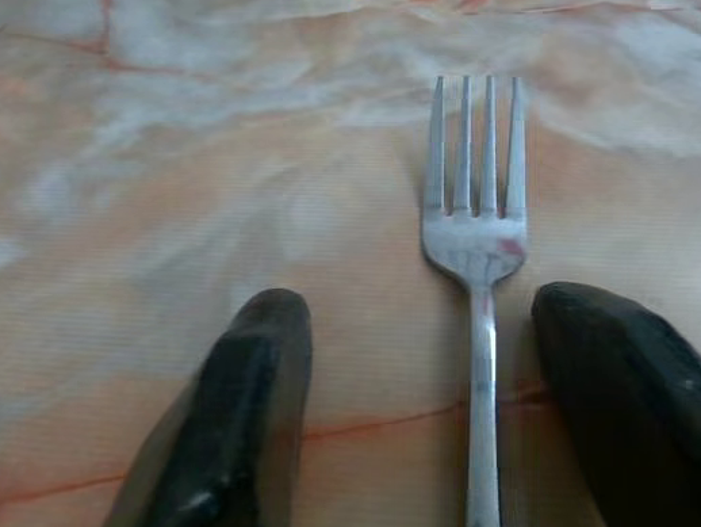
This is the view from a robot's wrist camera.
proximity winner pixel [694, 245] vs pixel [56, 473]: pixel [56, 473]
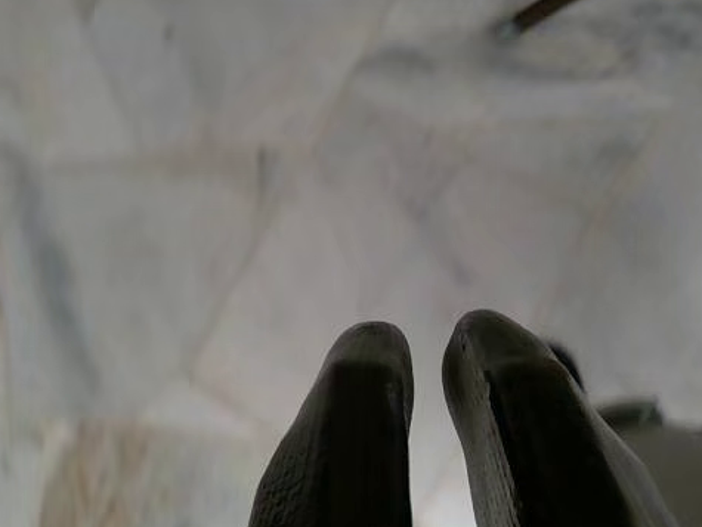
proximity winner pixel [679, 334] vs pixel [253, 47]: pixel [679, 334]
